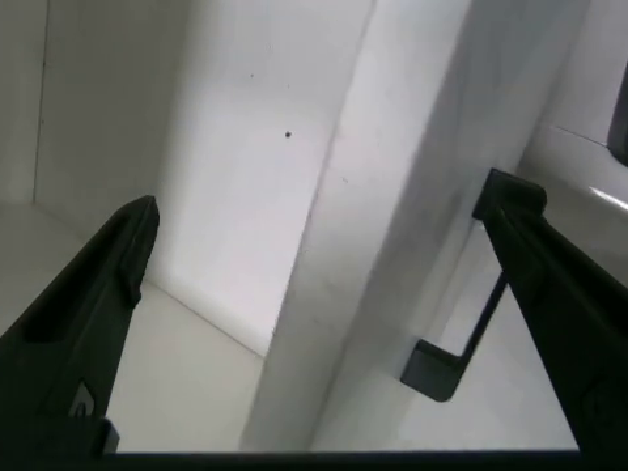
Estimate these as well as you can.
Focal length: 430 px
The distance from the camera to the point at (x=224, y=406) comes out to 282 mm.
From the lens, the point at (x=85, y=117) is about 392 mm away.
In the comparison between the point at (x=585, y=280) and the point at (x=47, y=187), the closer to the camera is the point at (x=585, y=280).
